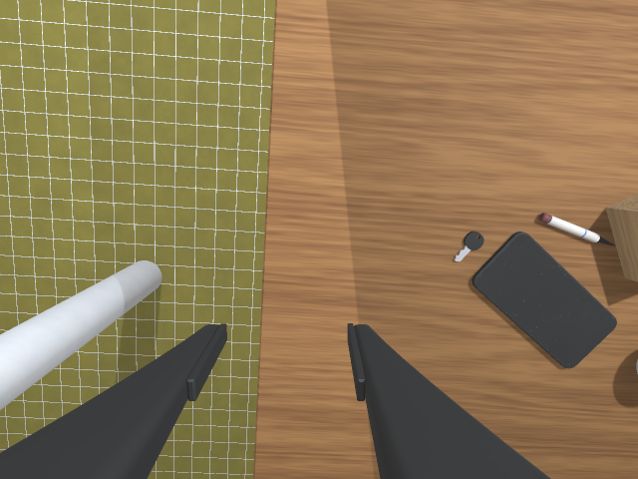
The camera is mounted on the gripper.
From the viewpoint, the point at column 7, row 320 is farther than the pen at column 572, row 229 by approximately 65.4 cm.
From the viewpoint, the point at column 587, row 401 is farther than the point at column 462, row 131 by approximately 5.8 cm.
The scene depth at the key at column 471, row 244 is 39.7 cm.
From the viewpoint of this photo, the phone at column 544, row 299 is 40.6 cm away.
